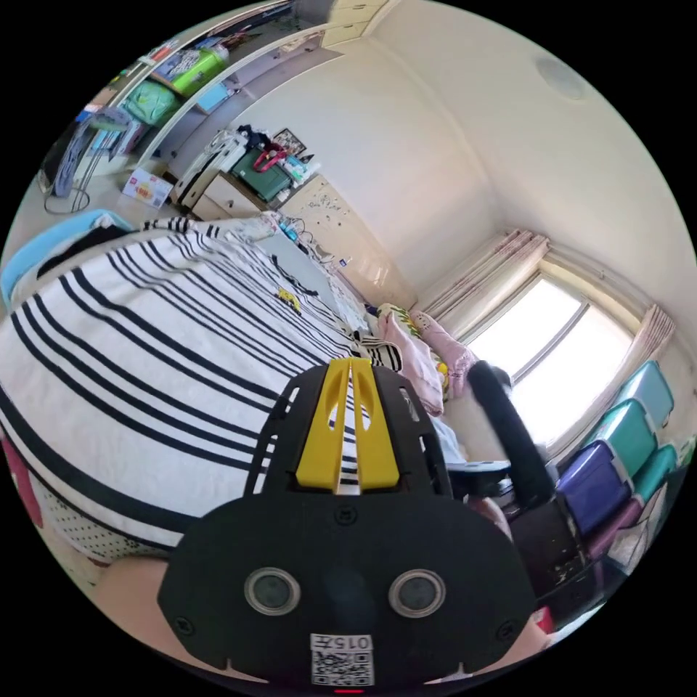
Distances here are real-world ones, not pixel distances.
Q: how far away is the spot at (186, 422) from the spot at (226, 204)
A: 167.7 cm
Q: From the camera's point of view, is the spot at (386, 422) more than 3.5 cm away? Write 1 for yes and 0 for no.
A: 1
Q: Tell me the distance from the viewpoint to the spot at (459, 411).
A: 164.5 cm
Q: depth from camera for the spot at (186, 422)
A: 12.6 cm
Q: Give me the depth of the spot at (367, 261).
A: 205.3 cm
Q: Between the spot at (226, 204) and the spot at (176, 426), which is nearer the lens?
A: the spot at (176, 426)
Q: what is distance of the spot at (434, 236) to the camera
A: 200.5 cm
Q: Between the spot at (367, 261) and the spot at (386, 422), how far is it?
A: 223.5 cm
